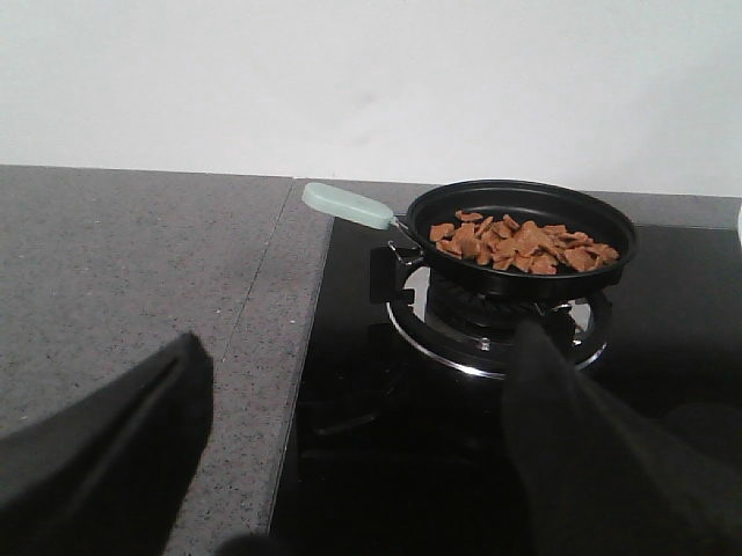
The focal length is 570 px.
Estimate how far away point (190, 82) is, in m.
0.663
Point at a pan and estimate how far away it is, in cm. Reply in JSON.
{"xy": [542, 203], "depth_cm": 49.2}
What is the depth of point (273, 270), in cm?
52.8
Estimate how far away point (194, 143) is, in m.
0.702
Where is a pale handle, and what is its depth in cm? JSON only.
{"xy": [328, 199], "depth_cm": 38.3}
